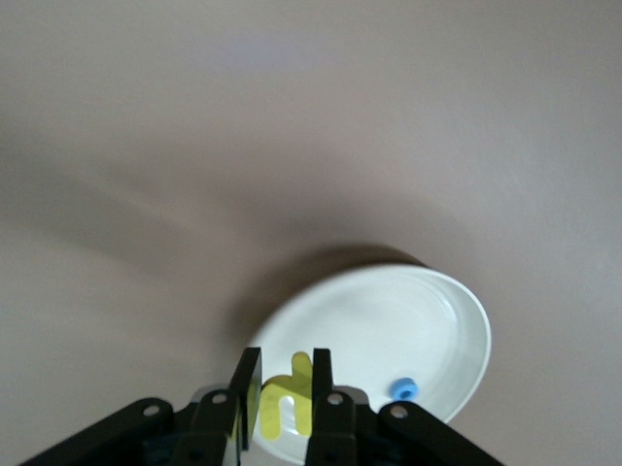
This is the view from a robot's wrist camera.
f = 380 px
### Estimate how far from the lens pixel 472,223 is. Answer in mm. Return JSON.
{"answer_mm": 270}

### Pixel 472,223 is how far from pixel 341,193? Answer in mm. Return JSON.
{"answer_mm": 103}

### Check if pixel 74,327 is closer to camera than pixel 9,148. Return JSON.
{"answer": false}

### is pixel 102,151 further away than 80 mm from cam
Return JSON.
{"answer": true}

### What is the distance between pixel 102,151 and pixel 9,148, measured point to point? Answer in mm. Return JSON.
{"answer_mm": 44}

